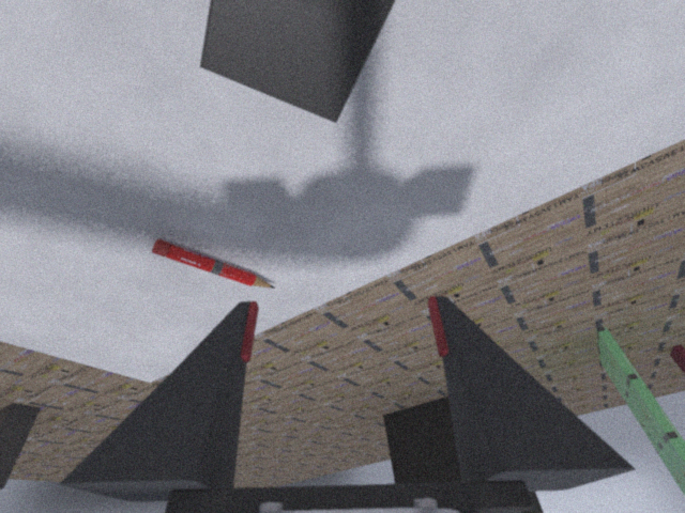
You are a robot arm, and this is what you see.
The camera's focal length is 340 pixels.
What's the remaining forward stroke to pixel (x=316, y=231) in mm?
88
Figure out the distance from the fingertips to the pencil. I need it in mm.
132
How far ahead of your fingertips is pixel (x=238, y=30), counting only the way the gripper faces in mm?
40
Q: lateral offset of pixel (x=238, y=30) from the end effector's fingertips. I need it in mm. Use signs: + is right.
-29
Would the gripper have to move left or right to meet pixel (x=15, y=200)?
left
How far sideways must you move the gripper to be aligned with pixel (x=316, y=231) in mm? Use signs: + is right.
-16
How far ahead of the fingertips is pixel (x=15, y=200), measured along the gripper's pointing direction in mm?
75
